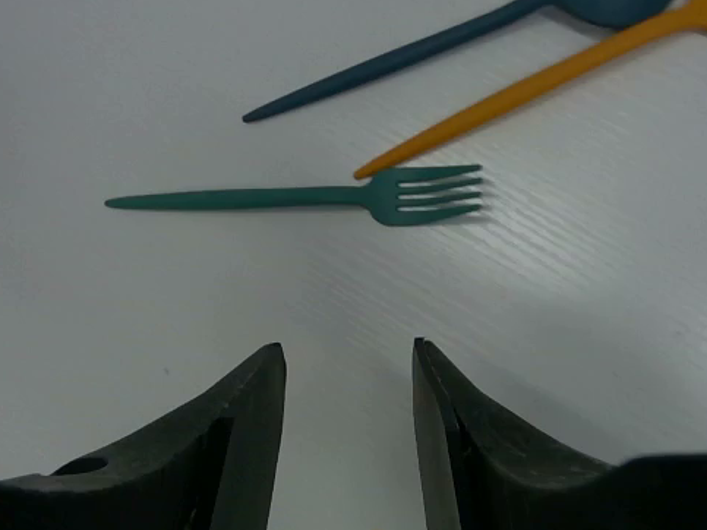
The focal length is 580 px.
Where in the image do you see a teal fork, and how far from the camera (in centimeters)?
(322,198), 23.8 centimeters

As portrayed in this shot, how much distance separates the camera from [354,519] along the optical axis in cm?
22.6

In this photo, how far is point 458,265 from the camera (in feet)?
0.723

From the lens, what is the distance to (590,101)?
0.686ft

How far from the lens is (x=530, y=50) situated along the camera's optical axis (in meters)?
0.218

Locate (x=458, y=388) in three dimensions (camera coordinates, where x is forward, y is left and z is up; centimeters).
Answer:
(10.6, -2.0, -2.3)

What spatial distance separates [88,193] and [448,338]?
18.5 cm

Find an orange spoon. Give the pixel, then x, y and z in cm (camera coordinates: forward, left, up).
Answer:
[630, 43], at (20.0, -9.7, 7.7)

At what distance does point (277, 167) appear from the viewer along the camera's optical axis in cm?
24.9

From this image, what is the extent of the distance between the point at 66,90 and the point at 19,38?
0.146ft

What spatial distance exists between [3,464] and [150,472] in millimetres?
273

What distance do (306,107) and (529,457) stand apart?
199 mm

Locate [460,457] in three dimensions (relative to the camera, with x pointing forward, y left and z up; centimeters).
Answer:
(7.7, -1.4, -2.6)

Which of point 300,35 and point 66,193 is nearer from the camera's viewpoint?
point 300,35

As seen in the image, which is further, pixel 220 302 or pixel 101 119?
pixel 101 119

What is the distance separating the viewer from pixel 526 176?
21.5 centimetres

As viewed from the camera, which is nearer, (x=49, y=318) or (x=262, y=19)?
(x=262, y=19)

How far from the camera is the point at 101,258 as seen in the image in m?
0.275

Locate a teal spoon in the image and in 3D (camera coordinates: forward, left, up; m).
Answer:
(483, 21), at (0.219, -0.049, 0.092)

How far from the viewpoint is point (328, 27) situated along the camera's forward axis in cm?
24.6
